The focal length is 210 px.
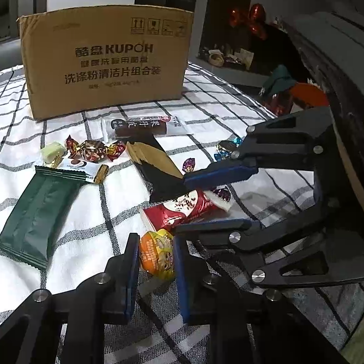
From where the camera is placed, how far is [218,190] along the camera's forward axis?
0.567ft

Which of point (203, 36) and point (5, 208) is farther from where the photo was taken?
point (203, 36)

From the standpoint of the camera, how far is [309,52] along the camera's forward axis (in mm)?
72

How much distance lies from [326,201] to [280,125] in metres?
0.073

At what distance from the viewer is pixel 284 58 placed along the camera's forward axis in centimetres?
254.9

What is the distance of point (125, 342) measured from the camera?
91mm

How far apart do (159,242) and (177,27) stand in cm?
27.2

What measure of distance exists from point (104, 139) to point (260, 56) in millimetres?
3047

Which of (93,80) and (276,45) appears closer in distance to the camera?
(93,80)

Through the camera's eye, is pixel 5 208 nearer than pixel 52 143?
Yes

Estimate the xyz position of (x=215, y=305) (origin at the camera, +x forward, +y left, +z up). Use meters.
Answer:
(0.064, -0.013, -0.044)

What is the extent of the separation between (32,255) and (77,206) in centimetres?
5.6

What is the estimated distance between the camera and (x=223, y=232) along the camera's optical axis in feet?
0.402

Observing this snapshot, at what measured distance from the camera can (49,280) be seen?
10.5 cm

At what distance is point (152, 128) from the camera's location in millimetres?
231

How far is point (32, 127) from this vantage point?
0.703ft

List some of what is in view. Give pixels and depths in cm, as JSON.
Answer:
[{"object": "brown cardboard box", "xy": [107, 59], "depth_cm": 21.8}, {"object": "green bar", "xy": [41, 215], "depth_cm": 13.1}, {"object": "brown fruit strip", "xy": [145, 125], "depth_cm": 22.7}]

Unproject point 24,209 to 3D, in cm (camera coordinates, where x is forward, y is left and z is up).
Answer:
(12.9, 12.4, -2.2)
